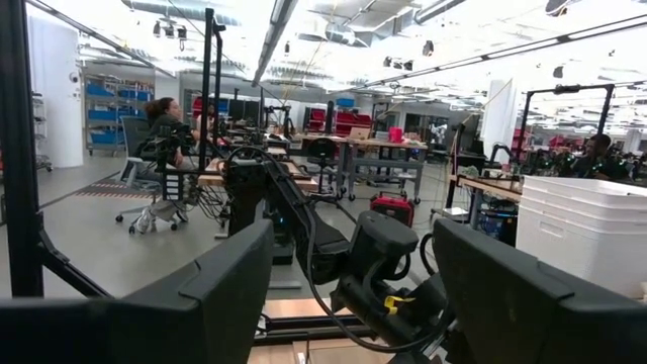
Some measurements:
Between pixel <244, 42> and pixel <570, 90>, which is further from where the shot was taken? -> Pixel <244, 42> is deeper.
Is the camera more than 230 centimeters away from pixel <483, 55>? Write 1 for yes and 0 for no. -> 1
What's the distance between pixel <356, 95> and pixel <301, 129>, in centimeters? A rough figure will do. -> Somewhere around 120 centimeters.
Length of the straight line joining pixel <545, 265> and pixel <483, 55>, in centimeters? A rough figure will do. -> About 594 centimeters.
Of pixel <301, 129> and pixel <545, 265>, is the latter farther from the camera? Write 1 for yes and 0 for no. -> 0
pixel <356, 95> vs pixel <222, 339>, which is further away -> The farther one is pixel <356, 95>.
